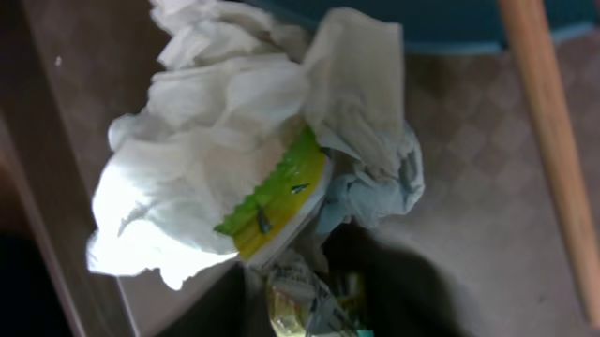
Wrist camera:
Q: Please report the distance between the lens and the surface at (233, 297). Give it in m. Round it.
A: Estimated at 0.08 m.
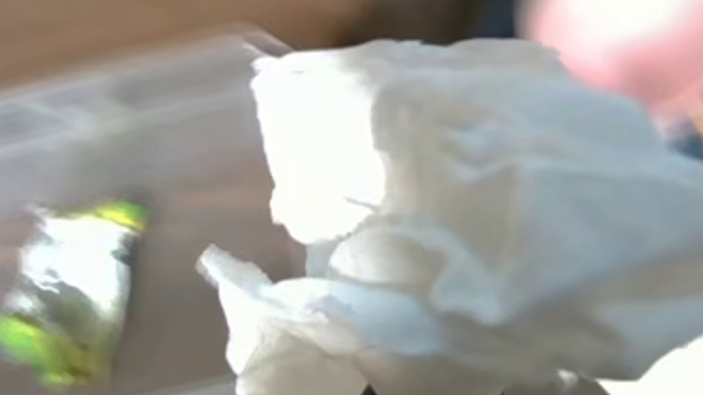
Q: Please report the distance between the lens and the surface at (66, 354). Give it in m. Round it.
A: Estimated at 0.31 m.
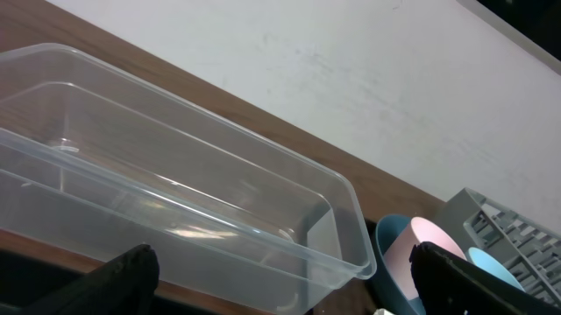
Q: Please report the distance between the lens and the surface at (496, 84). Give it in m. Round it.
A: Estimated at 0.57 m.
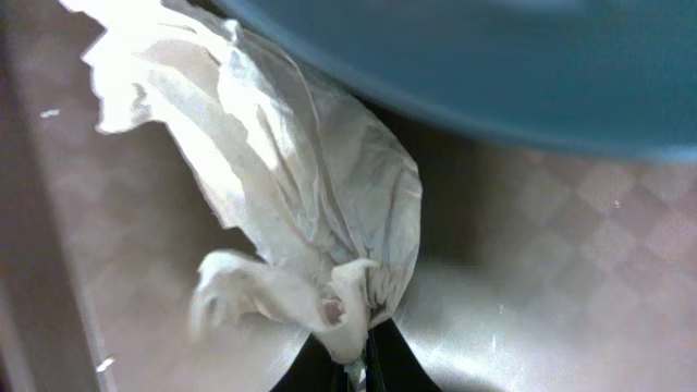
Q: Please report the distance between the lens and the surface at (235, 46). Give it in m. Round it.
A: Estimated at 0.09 m.
